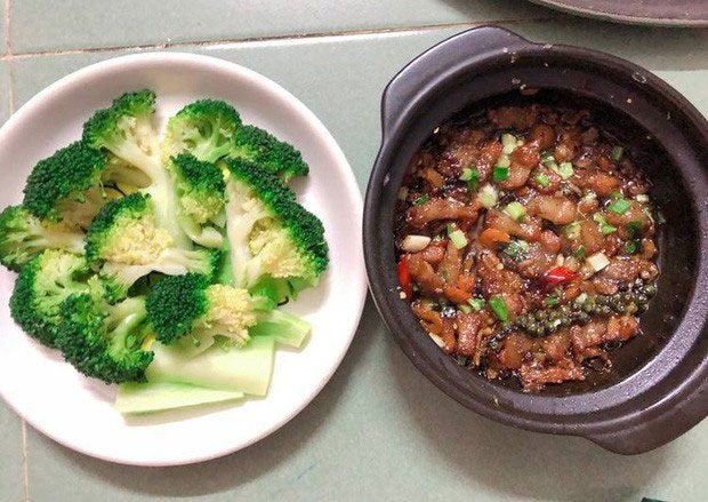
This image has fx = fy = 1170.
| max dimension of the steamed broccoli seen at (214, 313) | 8.2cm. |
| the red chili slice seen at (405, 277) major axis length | 2.1cm. |
